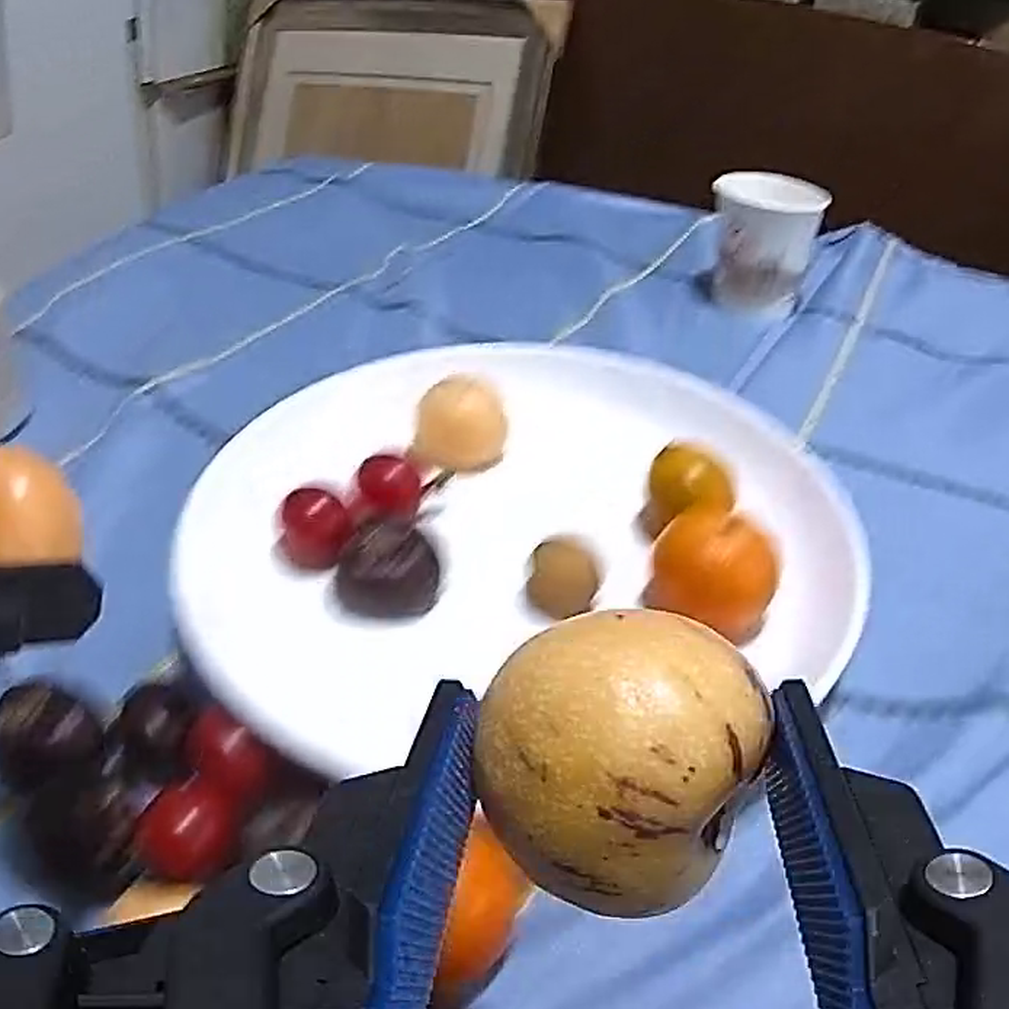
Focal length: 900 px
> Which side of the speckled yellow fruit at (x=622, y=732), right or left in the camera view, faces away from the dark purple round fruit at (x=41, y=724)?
right
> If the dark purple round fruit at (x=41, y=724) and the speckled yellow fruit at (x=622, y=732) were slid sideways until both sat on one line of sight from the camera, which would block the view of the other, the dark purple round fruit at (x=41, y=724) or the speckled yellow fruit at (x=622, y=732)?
the speckled yellow fruit
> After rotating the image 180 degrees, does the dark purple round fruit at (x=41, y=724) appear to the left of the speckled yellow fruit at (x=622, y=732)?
no
